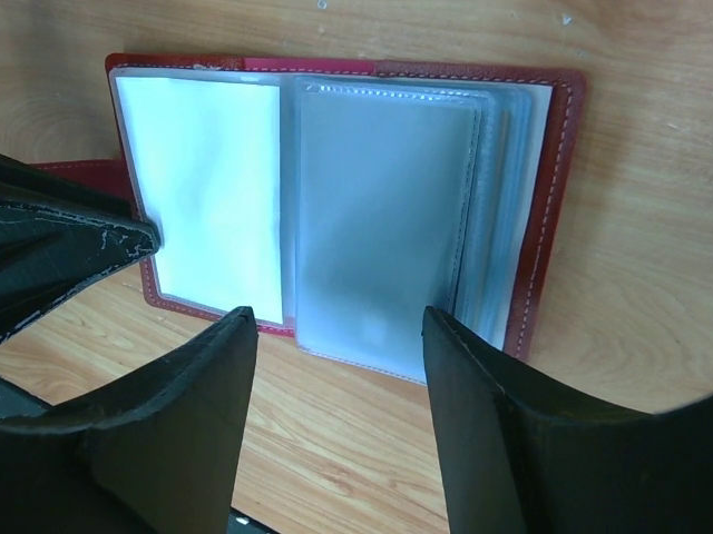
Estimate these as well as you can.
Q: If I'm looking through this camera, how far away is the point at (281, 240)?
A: 16.7 centimeters.
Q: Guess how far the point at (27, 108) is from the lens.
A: 20.7 centimeters.
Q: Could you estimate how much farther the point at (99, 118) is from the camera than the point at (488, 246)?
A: 5.3 centimeters.
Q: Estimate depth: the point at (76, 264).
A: 16.9 centimeters.
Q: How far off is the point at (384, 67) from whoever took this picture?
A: 14.3 centimeters.
